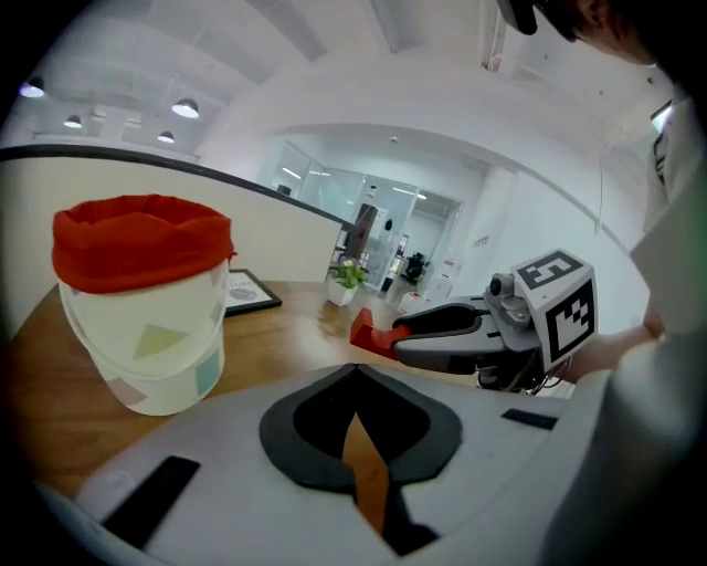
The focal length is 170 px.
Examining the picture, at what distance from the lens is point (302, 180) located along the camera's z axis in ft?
12.053

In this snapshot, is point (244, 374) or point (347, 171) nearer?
point (244, 374)

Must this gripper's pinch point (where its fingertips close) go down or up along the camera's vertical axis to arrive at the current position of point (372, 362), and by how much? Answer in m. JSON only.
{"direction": "down", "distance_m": 0.111}

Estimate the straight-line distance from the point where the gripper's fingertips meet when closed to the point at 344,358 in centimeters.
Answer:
21.9

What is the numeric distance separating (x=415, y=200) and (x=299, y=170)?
9.214 feet

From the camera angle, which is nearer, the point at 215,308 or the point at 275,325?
the point at 215,308

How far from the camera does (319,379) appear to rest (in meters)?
0.082

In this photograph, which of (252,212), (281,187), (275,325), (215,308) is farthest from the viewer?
(281,187)

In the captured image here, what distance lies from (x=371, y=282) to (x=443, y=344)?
12.312ft

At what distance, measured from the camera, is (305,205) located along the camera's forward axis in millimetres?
777

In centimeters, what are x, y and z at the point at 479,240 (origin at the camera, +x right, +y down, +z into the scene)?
(158.9, -52.5, 178.0)

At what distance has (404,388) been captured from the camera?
0.238 ft

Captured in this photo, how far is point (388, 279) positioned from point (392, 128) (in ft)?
9.974

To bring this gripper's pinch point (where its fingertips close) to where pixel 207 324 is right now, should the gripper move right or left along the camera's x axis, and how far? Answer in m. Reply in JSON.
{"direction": "left", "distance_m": 0.150}

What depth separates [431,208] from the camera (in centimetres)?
360.6

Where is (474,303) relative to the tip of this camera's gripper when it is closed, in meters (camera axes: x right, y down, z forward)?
(0.129, -0.029, 0.055)

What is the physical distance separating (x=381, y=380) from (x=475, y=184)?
390.0cm

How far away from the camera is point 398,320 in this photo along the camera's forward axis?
0.190 metres

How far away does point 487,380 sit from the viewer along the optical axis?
0.428 feet

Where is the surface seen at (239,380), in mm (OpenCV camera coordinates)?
(-157, 135, 181)

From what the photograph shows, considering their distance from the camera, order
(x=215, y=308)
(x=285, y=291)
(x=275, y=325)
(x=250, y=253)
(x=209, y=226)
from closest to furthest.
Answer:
(x=209, y=226) → (x=215, y=308) → (x=275, y=325) → (x=285, y=291) → (x=250, y=253)

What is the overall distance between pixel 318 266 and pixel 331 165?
149.51 inches

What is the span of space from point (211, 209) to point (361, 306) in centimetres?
48.6

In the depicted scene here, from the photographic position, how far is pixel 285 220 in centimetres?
69.1

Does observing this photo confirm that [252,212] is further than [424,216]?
No

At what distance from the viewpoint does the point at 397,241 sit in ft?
11.446

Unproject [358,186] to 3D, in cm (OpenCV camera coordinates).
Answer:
(10.0, -224.8, 358.9)
